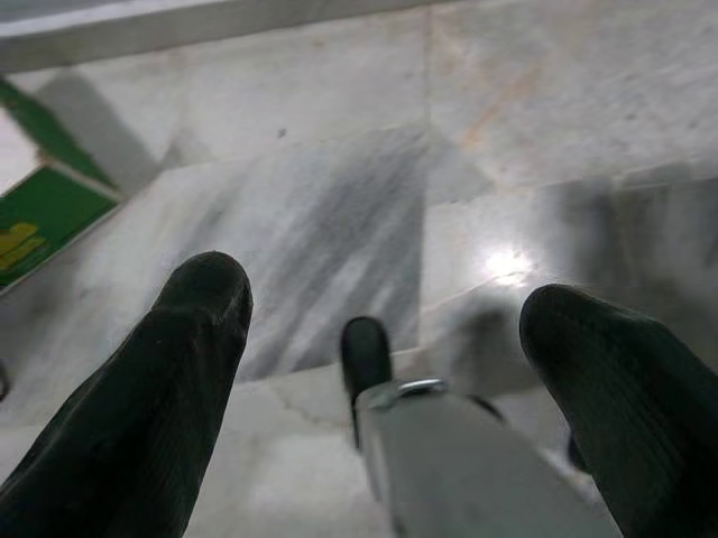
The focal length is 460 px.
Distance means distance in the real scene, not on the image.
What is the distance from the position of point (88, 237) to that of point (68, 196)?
0.385 ft

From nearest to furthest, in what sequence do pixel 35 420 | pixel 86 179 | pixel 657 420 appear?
pixel 657 420, pixel 86 179, pixel 35 420

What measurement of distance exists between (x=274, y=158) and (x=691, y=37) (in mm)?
646

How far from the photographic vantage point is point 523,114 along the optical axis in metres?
0.669

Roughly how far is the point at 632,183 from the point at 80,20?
0.791 metres

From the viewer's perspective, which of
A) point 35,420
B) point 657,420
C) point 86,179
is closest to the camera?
point 657,420

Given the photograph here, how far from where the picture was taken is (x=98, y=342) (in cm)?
65.8

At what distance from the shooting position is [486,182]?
2.181 feet

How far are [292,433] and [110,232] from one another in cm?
39.3

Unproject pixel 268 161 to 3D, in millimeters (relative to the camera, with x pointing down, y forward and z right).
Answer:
(-157, 665, -139)

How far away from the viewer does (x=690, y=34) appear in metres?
0.677

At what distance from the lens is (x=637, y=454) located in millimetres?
67

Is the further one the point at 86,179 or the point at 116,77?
the point at 116,77

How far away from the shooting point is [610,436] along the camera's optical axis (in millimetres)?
73

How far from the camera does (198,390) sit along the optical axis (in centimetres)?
7.0

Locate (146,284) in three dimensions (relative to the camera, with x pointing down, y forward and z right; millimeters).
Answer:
(22, 660, -316)

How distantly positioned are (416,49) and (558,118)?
0.761ft

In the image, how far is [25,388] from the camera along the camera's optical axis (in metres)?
0.658

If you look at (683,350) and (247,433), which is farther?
(247,433)

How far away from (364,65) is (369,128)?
0.309 feet

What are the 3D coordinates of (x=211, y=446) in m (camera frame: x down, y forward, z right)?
(0.031, 0.080, -0.027)

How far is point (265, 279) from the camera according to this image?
2.163 feet

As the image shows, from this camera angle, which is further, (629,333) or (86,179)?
(86,179)
